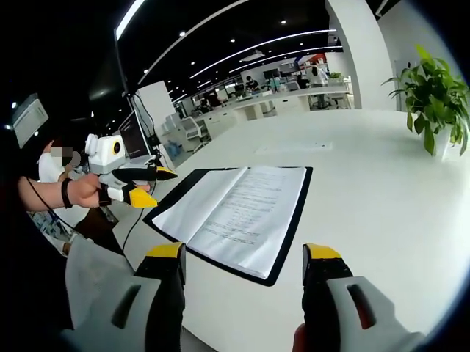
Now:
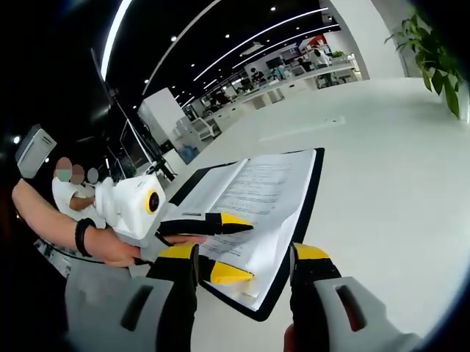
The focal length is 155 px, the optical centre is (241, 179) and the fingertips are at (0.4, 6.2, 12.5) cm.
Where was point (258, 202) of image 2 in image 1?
[260, 202]
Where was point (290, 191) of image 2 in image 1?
[286, 198]
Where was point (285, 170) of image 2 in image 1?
[281, 180]
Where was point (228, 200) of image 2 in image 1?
[233, 199]
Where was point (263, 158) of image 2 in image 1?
[262, 168]
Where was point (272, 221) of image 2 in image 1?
[272, 219]
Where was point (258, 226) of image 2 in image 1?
[261, 220]
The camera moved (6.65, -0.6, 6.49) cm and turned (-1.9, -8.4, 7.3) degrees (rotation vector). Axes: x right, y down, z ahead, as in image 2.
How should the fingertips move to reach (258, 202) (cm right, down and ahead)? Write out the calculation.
In image 1: (260, 202)
Lens distortion: small
Corrected for the turn = (260, 202) rotated by (1.9, 8.4, -7.3) degrees = (286, 193)
Disparity in x = 286 - 258 = 28 px
Pixels from centre = 286 - 241 = 45 px
Depth = (focal length * move right - pixels from centre * move ahead) / disparity = (155 * 6.65 - 45 * 6.49) / 28 = (1030.75 - 292.05) / 28 = 738.7 / 28 = 26.4 cm
Right of the camera = (x - centre x) * depth / focal length = (258 - 241) * 26.4 / 155 = 2.9 cm
Down from the camera = (y - centre y) * depth / focal length = (202 - 179) * 26.4 / 155 = 3.9 cm
Offset = (right, down, depth) - fingertips = (2.9, 3.9, 26.4) - (0.4, 6.2, 12.5) = (2.5, -2.3, 13.9) cm
Between the fingers? no
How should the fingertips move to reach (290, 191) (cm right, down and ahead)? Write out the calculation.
In image 1: (286, 198)
Lens distortion: small
Corrected for the turn = (286, 198) rotated by (1.9, 8.4, -7.3) degrees = (314, 186)
Disparity in x = 314 - 290 = 24 px
Pixels from centre = 314 - 241 = 73 px
Depth = (focal length * move right - pixels from centre * move ahead) / disparity = (155 * 6.65 - 73 * 6.49) / 24 = (1030.75 - 473.77) / 24 = 556.98 / 24 = 23.2 cm
Right of the camera ≈ 7.7 cm
Down from the camera ≈ 1.9 cm
Offset = (right, down, depth) - fingertips = (7.7, 1.9, 23.2) - (0.4, 6.2, 12.5) = (7.3, -4.3, 10.7) cm
Between the fingers? no
